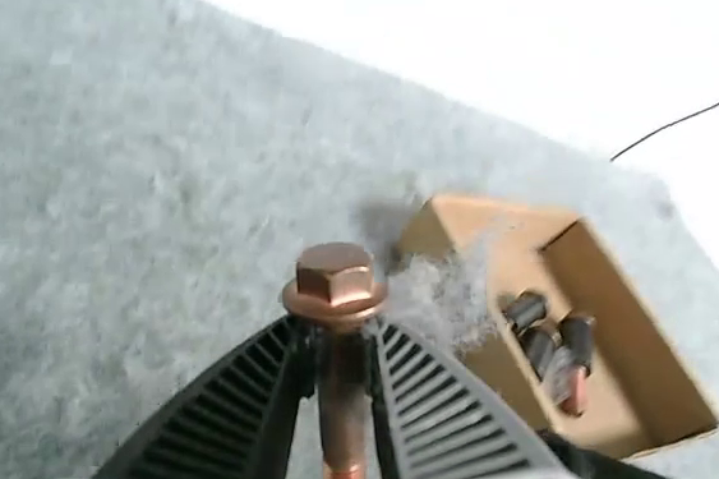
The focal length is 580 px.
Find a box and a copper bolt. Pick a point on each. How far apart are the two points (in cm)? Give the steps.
Box: pixel (648, 406), depth ~ 35.2 cm
Copper bolt: pixel (333, 291), depth ~ 11.5 cm
Gap in the image plane ~ 20.8 cm
Depth gap = 35.2 - 11.5 = 23.7 cm
Distance = sqrt(gap in the image plane**2 + depth gap**2) = sqrt(20.8**2 + 23.7**2) = 31.5 cm
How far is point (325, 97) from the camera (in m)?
0.406
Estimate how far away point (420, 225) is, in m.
0.305
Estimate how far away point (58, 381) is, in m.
0.193
